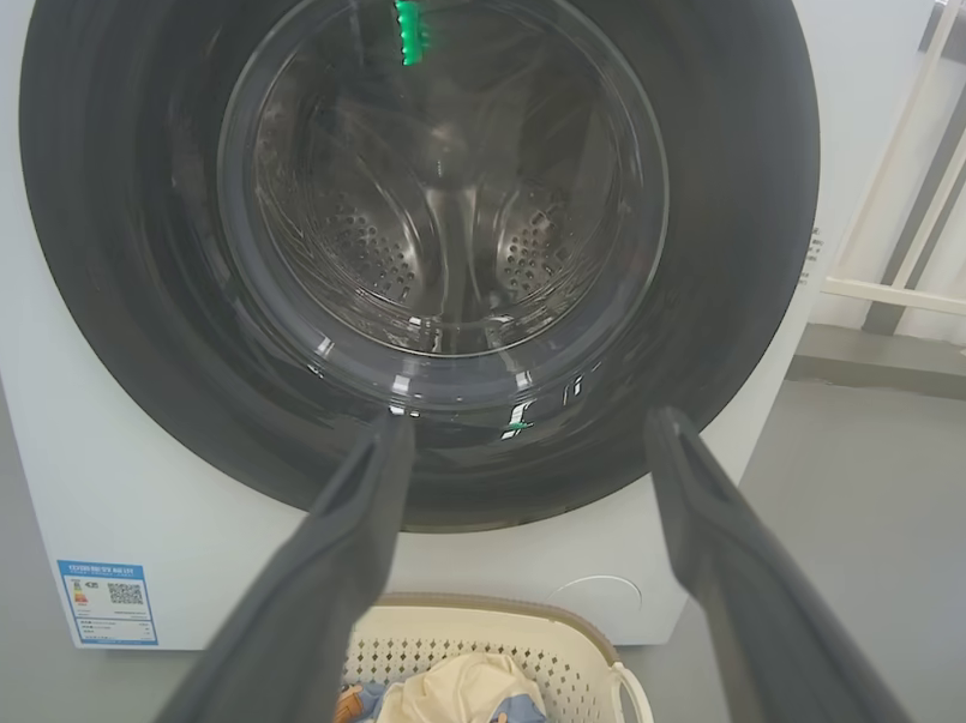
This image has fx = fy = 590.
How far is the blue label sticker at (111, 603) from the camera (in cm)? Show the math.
True span ≈ 7.0 cm
Endpoints: (67, 603), (149, 603)
Apparent span = 149 - 67 = 82 px
Distance from the camera = focal length * true span / apparent span = 590 * 7.0 / 82 = 50.4 cm
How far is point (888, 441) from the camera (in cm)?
129.6
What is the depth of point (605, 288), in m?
0.469
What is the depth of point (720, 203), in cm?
39.7
